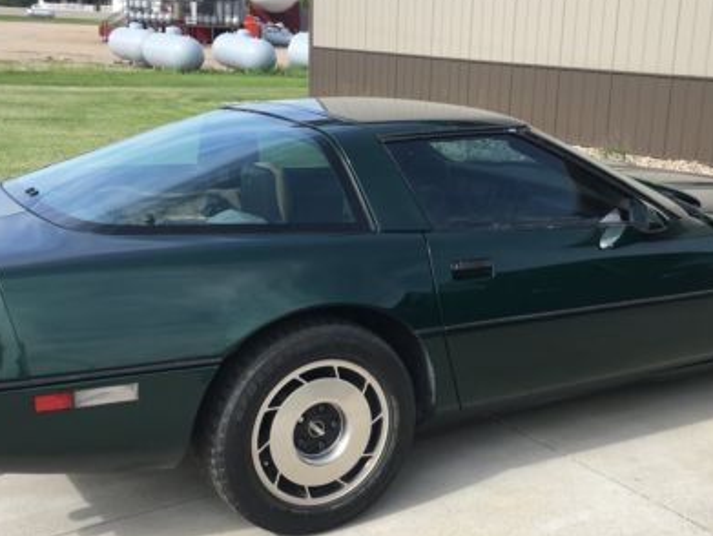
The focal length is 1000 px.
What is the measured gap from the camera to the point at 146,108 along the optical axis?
17.6 m

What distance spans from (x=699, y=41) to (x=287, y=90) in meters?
13.1

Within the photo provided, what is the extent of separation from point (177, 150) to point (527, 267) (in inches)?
52.1

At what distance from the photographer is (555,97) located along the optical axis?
1309cm

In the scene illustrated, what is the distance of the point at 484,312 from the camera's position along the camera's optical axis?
3.33 meters

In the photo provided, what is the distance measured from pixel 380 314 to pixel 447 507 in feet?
2.34

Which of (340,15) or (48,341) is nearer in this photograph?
(48,341)

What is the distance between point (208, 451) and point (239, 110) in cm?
158

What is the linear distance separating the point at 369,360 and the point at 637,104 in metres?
9.68

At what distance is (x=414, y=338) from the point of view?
3218mm

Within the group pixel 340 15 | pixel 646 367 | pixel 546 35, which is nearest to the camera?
pixel 646 367

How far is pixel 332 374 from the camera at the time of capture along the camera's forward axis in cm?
308

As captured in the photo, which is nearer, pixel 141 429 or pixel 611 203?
pixel 141 429

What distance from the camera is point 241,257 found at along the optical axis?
9.82ft

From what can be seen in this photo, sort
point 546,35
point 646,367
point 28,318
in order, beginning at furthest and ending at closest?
1. point 546,35
2. point 646,367
3. point 28,318

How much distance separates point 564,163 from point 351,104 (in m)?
0.87

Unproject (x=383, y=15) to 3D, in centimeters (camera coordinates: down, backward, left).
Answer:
(-396, -1584, -44)

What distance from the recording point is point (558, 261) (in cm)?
348

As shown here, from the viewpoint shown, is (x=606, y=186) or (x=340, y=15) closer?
(x=606, y=186)

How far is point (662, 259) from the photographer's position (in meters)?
3.71

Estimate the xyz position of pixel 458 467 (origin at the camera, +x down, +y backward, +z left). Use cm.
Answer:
(73, -362, -37)

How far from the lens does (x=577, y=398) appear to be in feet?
13.5

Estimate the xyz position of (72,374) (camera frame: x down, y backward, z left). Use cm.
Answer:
(29, -273, 76)
